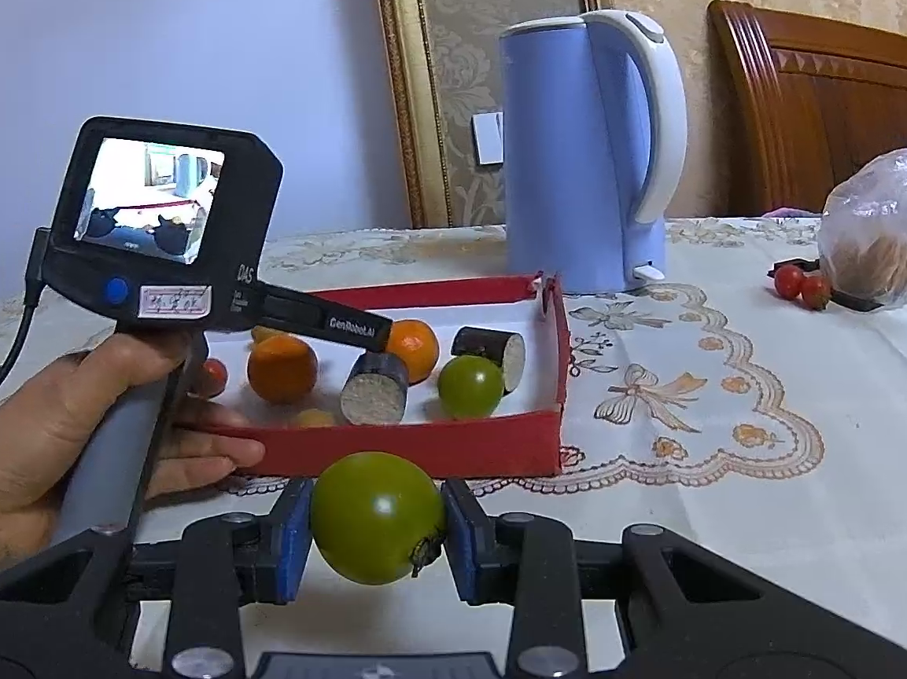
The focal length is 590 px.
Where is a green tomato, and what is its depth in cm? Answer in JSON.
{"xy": [377, 516], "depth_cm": 12.0}
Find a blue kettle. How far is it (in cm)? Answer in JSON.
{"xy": [588, 155], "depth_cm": 42.7}
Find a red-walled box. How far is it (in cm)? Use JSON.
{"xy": [509, 289], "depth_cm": 41.4}
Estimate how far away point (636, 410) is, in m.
0.291
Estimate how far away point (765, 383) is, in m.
0.287
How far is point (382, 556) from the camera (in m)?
0.120
